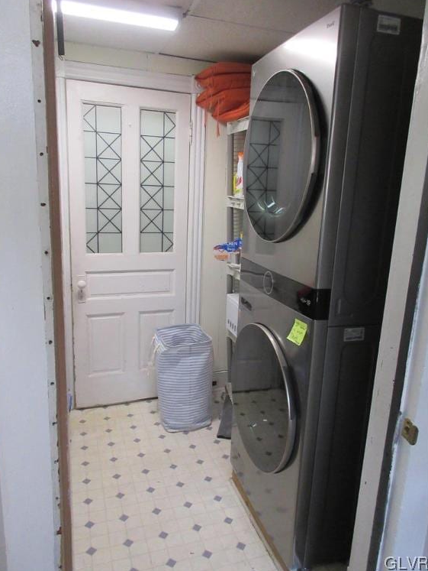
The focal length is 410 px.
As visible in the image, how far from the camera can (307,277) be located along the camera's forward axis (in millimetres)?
1326

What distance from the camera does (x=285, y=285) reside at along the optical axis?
4.78 ft

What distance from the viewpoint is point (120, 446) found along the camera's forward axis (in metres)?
2.36

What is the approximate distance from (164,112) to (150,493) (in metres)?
2.18

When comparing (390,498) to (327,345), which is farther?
(327,345)

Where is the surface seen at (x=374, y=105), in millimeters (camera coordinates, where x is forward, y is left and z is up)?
(1216, -474, 532)

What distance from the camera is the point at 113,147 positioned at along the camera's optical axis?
8.22 feet

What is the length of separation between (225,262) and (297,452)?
1.60 m

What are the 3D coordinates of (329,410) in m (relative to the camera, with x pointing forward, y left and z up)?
(1.40, -0.40, -0.42)

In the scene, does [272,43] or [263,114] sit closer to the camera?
[263,114]

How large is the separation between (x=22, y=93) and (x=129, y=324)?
227 cm

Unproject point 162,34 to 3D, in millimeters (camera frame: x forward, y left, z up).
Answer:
(2124, 264, 1294)

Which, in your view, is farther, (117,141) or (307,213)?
(117,141)

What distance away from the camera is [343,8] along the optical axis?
1.14m

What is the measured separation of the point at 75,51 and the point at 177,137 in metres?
0.73

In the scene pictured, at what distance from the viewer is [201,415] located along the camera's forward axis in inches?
100

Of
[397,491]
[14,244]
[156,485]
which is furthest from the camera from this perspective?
[156,485]

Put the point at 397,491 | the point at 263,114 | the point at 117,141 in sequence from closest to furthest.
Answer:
the point at 397,491, the point at 263,114, the point at 117,141

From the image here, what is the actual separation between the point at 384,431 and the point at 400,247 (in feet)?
1.36

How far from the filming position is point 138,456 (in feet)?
7.46

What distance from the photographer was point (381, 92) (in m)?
1.22

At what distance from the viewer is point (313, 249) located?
1290 millimetres

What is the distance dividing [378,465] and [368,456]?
0.14ft
